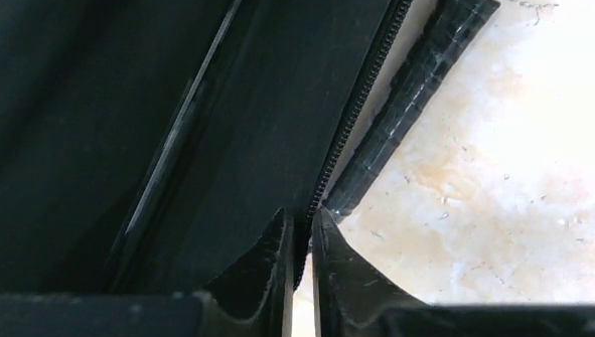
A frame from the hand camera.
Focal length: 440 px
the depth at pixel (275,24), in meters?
0.212 m
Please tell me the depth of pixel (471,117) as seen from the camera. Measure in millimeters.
252 mm
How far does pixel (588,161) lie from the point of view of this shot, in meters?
0.228 m
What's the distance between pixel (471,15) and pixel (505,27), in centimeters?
2.7 cm
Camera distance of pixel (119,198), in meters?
0.219 m
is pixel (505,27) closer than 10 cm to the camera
No
